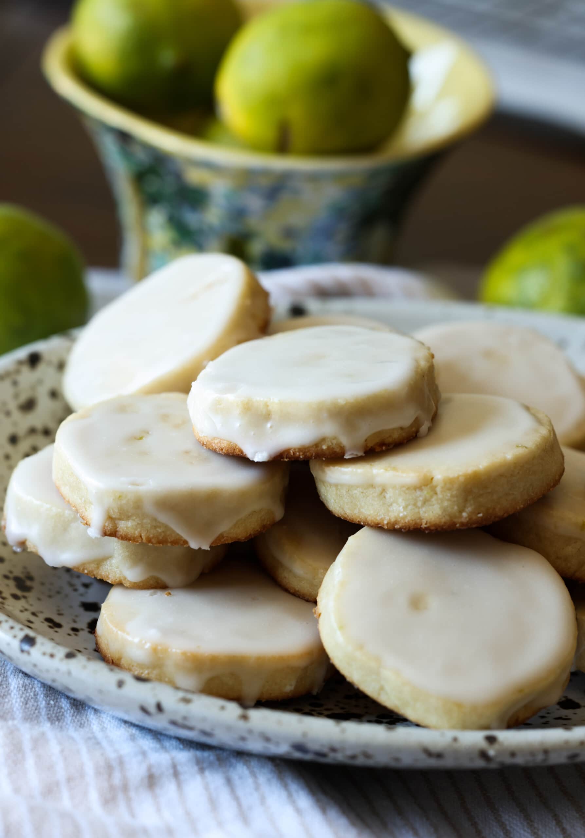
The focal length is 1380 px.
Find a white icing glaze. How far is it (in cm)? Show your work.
Position in the image: (312, 390)
Edge pixels: (189, 405), (424, 378)
Size in pixels = √((424 - 189)² + (405 - 378)²) = 237 px
Actual size ≈ 4.7 cm
Depth = focal length × actual size / size in pixels = 1380 × 4.7 / 237 = 27.4 cm
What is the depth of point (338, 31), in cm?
46.9
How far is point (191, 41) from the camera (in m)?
0.50
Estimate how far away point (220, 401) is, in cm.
27.4
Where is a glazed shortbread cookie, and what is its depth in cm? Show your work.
Position in the image: (447, 626)
Edge pixels: (319, 593), (571, 659)
Size in pixels = √((571 - 319)² + (659 - 593)²) = 260 px
Actual size ≈ 4.9 cm
Depth = focal length × actual size / size in pixels = 1380 × 4.9 / 260 = 26.0 cm
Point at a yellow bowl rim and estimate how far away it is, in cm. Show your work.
Position in the image: (252, 157)
Edge pixels: (48, 81), (484, 120)
Size in pixels = √((484 - 48)² + (120 - 81)²) = 438 px
Actual size ≈ 15.1 cm
Depth = focal length × actual size / size in pixels = 1380 × 15.1 / 438 = 47.6 cm
